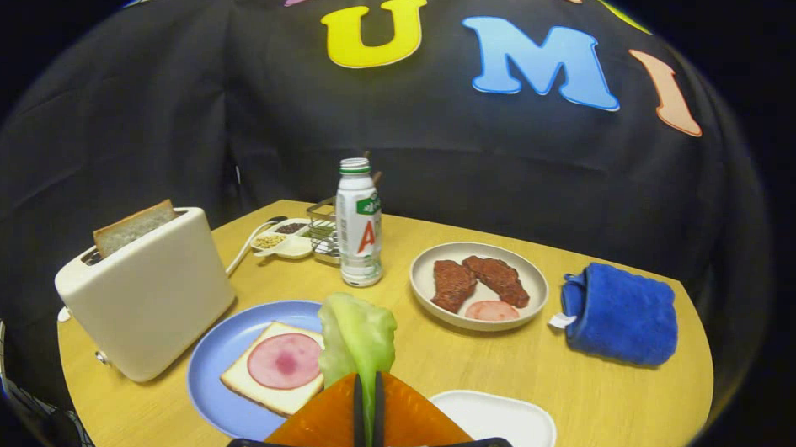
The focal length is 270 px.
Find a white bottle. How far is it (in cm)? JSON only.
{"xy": [359, 224], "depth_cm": 36.0}
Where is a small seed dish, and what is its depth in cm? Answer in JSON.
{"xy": [281, 242], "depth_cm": 51.4}
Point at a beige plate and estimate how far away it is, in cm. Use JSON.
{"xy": [478, 284], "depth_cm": 38.1}
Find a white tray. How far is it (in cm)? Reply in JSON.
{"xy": [502, 422], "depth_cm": 18.4}
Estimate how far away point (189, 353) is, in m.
0.268
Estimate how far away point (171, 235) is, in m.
0.238
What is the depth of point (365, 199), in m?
0.343
